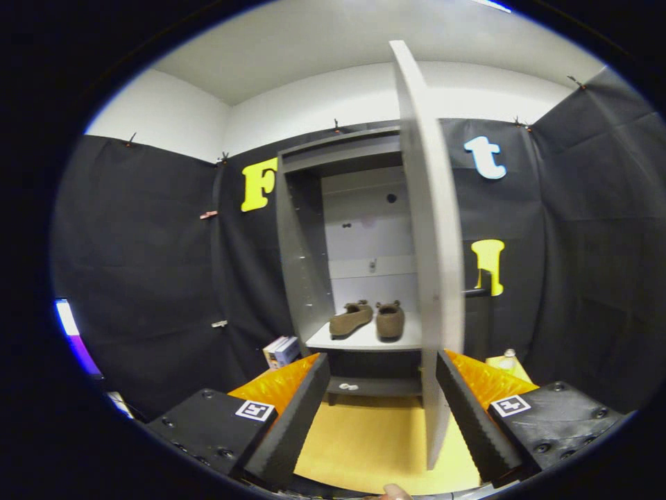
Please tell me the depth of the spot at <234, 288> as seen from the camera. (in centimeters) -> 113.1 centimeters
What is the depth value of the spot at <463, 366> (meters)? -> 0.098 meters
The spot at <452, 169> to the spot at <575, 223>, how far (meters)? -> 0.656 meters
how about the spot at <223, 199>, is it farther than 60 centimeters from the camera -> yep
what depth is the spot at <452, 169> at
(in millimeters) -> 878 millimeters
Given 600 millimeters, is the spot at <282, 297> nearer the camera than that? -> nope
